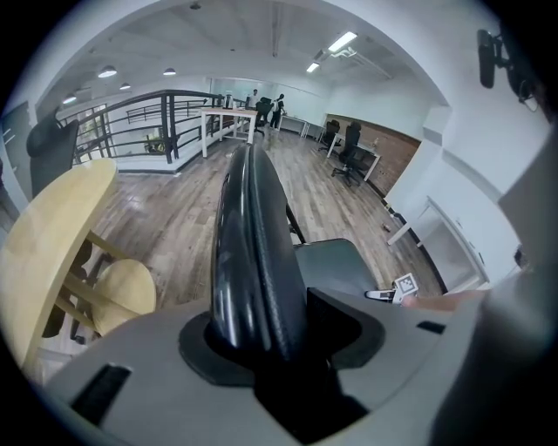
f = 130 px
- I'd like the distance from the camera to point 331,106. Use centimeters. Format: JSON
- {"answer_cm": 440.0}
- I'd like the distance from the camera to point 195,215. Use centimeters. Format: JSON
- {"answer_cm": 105.8}
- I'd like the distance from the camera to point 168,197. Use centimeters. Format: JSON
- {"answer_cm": 111.9}
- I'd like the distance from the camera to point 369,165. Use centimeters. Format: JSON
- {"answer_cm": 281.1}
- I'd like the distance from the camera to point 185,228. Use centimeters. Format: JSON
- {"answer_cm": 94.2}
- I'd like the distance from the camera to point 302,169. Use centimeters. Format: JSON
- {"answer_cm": 235.0}
